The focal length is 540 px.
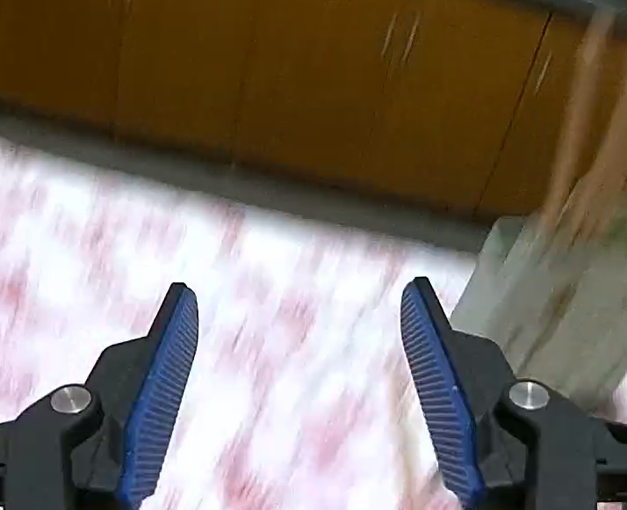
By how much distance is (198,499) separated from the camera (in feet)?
0.84

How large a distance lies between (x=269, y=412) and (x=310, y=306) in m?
0.10

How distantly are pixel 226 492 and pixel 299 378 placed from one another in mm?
93

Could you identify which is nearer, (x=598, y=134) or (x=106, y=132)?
(x=598, y=134)

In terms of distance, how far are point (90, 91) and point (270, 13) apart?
0.61 metres

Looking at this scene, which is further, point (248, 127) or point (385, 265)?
point (248, 127)

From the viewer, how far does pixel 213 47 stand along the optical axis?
1371mm

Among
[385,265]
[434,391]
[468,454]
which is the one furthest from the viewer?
[385,265]

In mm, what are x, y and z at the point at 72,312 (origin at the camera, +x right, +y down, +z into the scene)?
(-153, 42, 324)

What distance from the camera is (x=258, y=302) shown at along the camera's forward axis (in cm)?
37.5

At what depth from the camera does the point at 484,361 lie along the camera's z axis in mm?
94

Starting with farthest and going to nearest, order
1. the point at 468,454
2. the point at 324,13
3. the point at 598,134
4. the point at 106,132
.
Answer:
the point at 106,132 → the point at 598,134 → the point at 324,13 → the point at 468,454

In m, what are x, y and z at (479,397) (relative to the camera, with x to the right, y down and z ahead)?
(0.027, 0.024, 0.086)

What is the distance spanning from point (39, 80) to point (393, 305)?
1514 mm

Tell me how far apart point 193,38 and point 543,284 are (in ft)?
4.36

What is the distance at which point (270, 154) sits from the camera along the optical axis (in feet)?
5.14

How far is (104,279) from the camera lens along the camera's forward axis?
1.159 ft

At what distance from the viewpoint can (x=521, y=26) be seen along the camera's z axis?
126.0cm

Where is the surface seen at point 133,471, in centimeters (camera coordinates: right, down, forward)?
(-2.6, 3.3, 7.3)

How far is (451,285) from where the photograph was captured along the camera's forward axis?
0.43 meters

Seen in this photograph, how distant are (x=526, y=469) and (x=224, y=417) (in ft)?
0.81

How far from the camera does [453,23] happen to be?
50.26 inches

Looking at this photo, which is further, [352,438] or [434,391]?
[352,438]
